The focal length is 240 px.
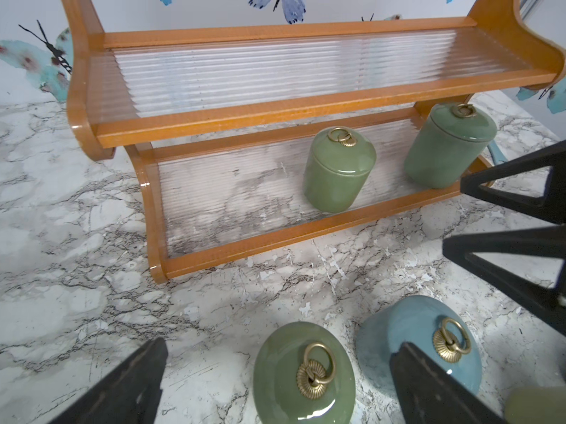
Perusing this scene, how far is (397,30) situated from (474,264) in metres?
0.289

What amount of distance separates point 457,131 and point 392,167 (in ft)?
0.364

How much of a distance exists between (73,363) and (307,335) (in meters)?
0.224

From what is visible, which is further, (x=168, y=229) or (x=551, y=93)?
(x=551, y=93)

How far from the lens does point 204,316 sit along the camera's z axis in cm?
25.1

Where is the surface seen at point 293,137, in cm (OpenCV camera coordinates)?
(1.8, -11.6, 40.1)

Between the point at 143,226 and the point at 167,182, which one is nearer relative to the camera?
the point at 143,226

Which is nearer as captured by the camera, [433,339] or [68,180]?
[433,339]

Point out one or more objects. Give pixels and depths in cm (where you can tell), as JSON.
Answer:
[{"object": "end jar", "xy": [447, 146], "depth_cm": 30.7}, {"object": "table", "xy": [24, 256], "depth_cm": 25.9}, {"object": "blue jar", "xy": [418, 337]}, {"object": "green jar", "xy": [304, 371], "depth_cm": 16.1}]

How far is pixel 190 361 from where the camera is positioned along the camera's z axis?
22.9 cm

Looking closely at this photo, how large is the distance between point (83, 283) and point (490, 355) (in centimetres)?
45.5

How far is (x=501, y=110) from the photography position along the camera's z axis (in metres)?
0.552

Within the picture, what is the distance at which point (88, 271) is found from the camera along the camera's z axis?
0.852ft

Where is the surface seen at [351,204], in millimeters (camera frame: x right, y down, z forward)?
(89, -8, 316)

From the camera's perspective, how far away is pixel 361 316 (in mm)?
272

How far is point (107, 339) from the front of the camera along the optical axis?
0.751ft

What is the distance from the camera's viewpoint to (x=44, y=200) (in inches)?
11.75

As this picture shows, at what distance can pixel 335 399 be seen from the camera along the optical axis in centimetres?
15.9
